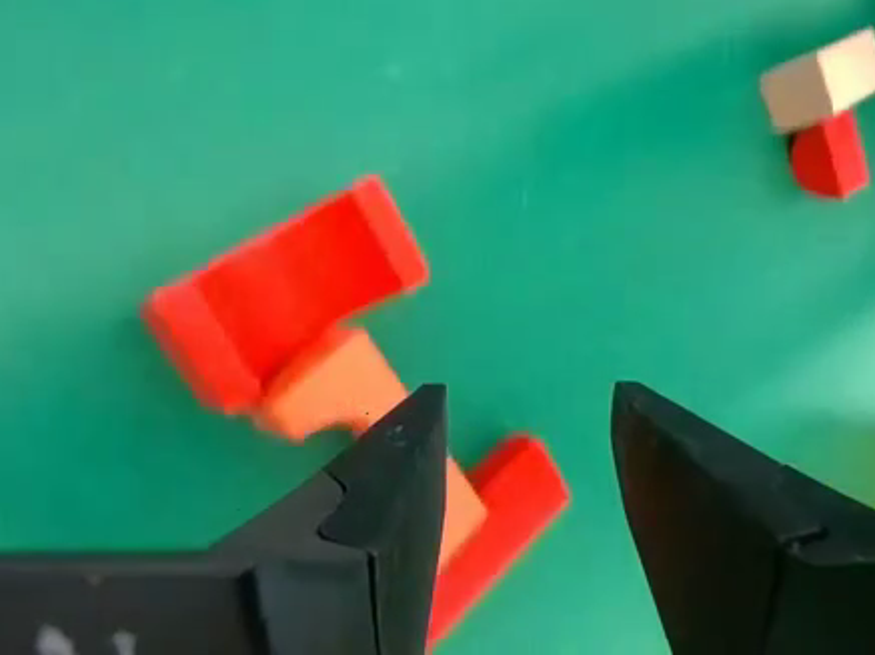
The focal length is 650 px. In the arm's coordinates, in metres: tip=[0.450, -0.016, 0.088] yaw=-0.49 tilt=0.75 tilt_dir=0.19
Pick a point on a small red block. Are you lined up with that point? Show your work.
Small red block: at (515, 505)
Where the gripper would land, going straight down: (369, 398)
Gap right in the picture ≈ 0.054 m
Gap up in the picture ≈ -0.033 m
Picture right, in the arm's axes = (cos(yaw), sin(yaw)) = (cos(-0.49), sin(-0.49)) = (0.882, -0.471)
Picture up, in the arm's axes = (-sin(yaw), cos(yaw)) = (0.471, 0.882)
Move = gap right × picture right + gap up × picture up = 0.054 × (0.882, -0.471) + (-0.033) × (0.471, 0.882) = (0.032, -0.055) m
New position = tip + move = (0.450, -0.016) + (0.032, -0.055) = (0.482, -0.071) m
Length of the move = √(0.032² + (-0.055)²) = 0.064 m
Lined up (within 0.02 m)? 0.064 ≥ 0.02, so no
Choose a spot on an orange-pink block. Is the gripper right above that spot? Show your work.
Orange-pink block: at (325, 383)
Where the gripper would land, going straight down: (369, 398)
Gap right in the picture ≈ -0.012 m
Gap up in the picture ≈ 0.004 m
Picture right, in the arm's axes = (cos(yaw), sin(yaw)) = (cos(-0.49), sin(-0.49)) = (0.882, -0.471)
Picture up, in the arm's axes = (-sin(yaw), cos(yaw)) = (0.471, 0.882)
Move = gap right × picture right + gap up × picture up = -0.012 × (0.882, -0.471) + 0.004 × (0.471, 0.882) = (-0.009, 0.009) m
New position = tip + move = (0.450, -0.016) + (-0.009, 0.009) = (0.441, -0.007) m
Length of the move = √((-0.009)² + 0.009²) = 0.013 m
Lined up (within 0.02 m)? 0.013 < 0.02, so yes
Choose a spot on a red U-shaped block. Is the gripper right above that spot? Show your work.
Red U-shaped block: at (283, 279)
Where the gripper would land, going straight down: (369, 398)
Gap right in the picture ≈ -0.019 m
Gap up in the picture ≈ 0.029 m
Picture right, in the arm's axes = (cos(yaw), sin(yaw)) = (cos(-0.49), sin(-0.49)) = (0.882, -0.471)
Picture up, in the arm's axes = (-sin(yaw), cos(yaw)) = (0.471, 0.882)
Move = gap right × picture right + gap up × picture up = -0.019 × (0.882, -0.471) + 0.029 × (0.471, 0.882) = (-0.003, 0.035) m
New position = tip + move = (0.450, -0.016) + (-0.003, 0.035) = (0.447, 0.019) m
Length of the move = √((-0.003)² + 0.035²) = 0.035 m
Lined up (within 0.02 m)? 0.035 ≥ 0.02, so no
